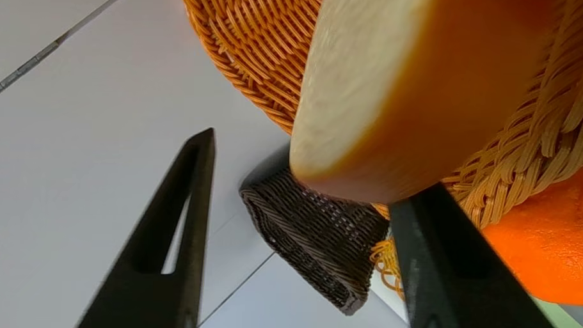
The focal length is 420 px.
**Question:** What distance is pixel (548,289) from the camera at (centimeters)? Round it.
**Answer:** The depth is 20 centimeters.

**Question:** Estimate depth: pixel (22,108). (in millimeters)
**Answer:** It's 210 millimeters away.

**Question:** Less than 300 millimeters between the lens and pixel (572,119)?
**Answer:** yes

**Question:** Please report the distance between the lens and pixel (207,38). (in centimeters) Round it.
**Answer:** Looks like 26 centimeters.

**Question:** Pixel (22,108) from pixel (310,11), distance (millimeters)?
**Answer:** 178 millimeters or so.

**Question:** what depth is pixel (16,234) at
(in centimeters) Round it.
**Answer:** That's 28 centimeters.

